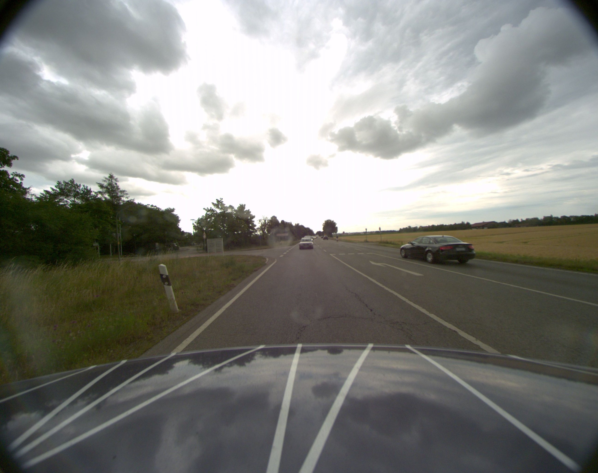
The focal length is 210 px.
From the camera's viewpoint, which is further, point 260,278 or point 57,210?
point 57,210

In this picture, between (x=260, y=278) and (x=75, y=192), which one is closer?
(x=260, y=278)

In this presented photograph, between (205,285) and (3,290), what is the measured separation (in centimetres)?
538

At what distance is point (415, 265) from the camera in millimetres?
11181

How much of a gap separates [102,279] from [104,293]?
8.05 ft

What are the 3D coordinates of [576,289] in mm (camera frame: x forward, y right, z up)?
(5901, 7776, -1408)

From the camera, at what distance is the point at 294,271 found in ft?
34.1

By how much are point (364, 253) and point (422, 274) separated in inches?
391

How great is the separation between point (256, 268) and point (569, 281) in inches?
473

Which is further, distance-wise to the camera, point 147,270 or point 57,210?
point 57,210

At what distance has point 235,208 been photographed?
42292 mm

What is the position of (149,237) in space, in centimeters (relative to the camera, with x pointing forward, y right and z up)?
(5041, -3611, 38)

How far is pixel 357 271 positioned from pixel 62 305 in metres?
9.87

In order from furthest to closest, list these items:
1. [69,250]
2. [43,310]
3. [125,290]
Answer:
[69,250]
[125,290]
[43,310]

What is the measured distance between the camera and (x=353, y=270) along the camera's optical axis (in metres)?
10.0

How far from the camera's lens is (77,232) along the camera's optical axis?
11.9 m

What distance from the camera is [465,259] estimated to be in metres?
8.35

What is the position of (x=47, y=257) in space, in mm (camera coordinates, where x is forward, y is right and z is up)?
(10627, -12764, -919)

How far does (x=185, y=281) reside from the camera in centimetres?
888

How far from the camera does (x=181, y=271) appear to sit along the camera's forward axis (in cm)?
943

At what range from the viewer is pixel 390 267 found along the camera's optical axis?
1065cm

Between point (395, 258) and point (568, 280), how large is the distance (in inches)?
300

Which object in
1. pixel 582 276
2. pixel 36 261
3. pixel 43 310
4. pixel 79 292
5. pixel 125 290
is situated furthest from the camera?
pixel 36 261
